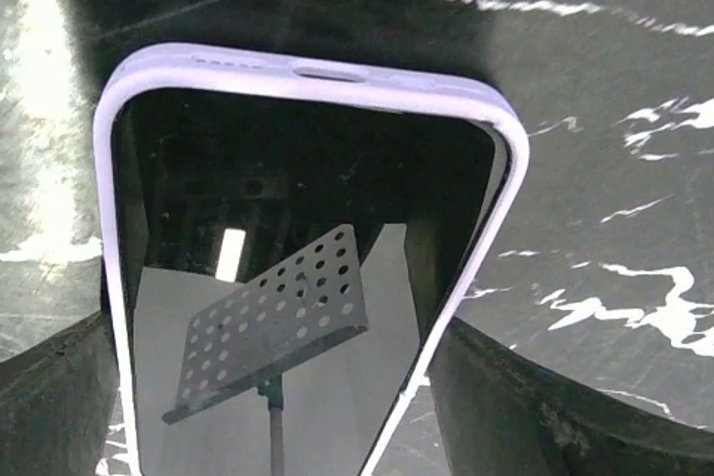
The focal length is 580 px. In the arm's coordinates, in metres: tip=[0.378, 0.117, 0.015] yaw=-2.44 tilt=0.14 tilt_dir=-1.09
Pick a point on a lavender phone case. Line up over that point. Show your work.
Lavender phone case: pixel (306, 74)
Spot straight below the gripper: (272, 324)
Gap right in the picture ≈ 0.005 m
Gap up in the picture ≈ 0.071 m
Picture right, in the arm's axes = (cos(yaw), sin(yaw)) = (cos(-2.44), sin(-2.44)) = (-0.764, -0.645)
Picture up, in the arm's axes = (-sin(yaw), cos(yaw)) = (0.645, -0.764)
Move = gap right × picture right + gap up × picture up = 0.005 × (-0.764, -0.645) + 0.071 × (0.645, -0.764) = (0.042, -0.057) m
New position = tip + move = (0.378, 0.117) + (0.042, -0.057) = (0.420, 0.060) m
Distance to move = √(0.042² + (-0.057)²) = 0.071 m
Already lined up (within 0.02 m)? 0.071 ≥ 0.02, so no
